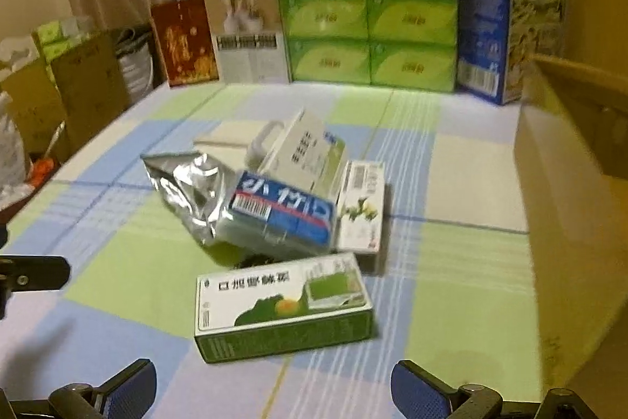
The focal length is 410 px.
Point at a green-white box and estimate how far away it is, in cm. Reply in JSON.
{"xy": [312, 303], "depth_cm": 25.7}
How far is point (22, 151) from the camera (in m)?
1.027
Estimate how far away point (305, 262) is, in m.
0.283
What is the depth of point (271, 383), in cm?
25.3
